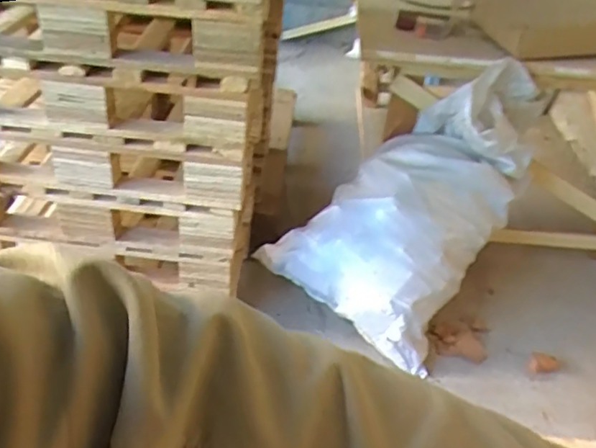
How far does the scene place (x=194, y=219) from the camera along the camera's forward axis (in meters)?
1.258

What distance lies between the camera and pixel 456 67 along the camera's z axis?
1.415 meters

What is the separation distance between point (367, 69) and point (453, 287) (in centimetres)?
146.0

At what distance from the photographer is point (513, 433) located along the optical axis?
0.254 m

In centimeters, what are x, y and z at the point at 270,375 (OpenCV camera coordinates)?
(-1.1, 6.3, 23.3)

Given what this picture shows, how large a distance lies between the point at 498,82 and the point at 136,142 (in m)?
0.843

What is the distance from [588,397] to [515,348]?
0.649ft

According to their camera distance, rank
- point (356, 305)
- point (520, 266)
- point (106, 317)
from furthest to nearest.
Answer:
point (520, 266)
point (356, 305)
point (106, 317)

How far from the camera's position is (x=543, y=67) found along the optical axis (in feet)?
4.377

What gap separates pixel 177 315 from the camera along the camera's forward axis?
24.5 centimetres

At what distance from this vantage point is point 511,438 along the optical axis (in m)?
0.251

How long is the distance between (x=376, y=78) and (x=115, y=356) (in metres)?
2.597

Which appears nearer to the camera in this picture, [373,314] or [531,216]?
[373,314]

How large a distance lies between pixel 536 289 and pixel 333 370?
5.059ft

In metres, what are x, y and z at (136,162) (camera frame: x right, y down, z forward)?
(-0.381, -0.145, 1.328)

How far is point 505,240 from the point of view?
1.744m

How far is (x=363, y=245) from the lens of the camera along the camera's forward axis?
1.368 meters

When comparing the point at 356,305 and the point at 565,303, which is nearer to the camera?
the point at 356,305

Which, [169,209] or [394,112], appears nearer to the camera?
[169,209]

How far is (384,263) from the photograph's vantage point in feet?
4.391

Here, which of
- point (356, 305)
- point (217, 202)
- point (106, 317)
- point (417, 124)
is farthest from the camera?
point (417, 124)

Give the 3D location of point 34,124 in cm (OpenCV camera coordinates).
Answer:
(-52.7, -19.9, 112.0)

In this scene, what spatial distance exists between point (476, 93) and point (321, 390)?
1.206 metres
